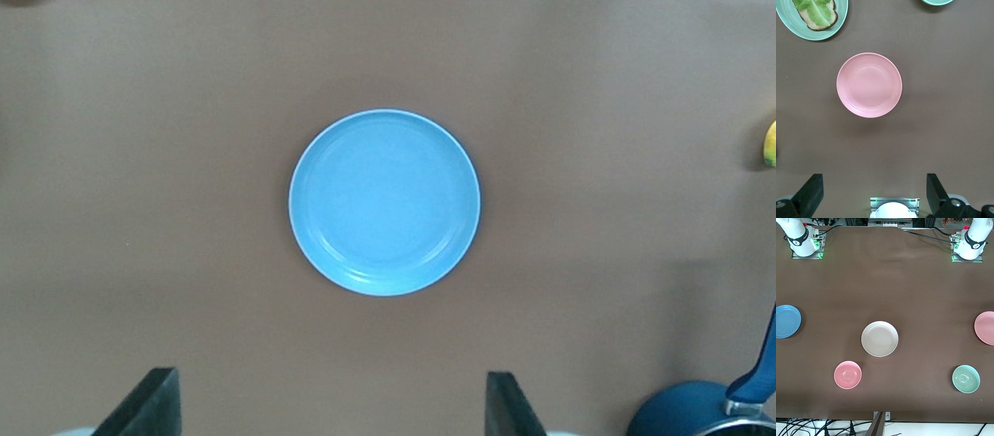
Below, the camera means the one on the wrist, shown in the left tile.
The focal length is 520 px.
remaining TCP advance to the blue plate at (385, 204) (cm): 39
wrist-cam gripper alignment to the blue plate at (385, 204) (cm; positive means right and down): [3, 0]
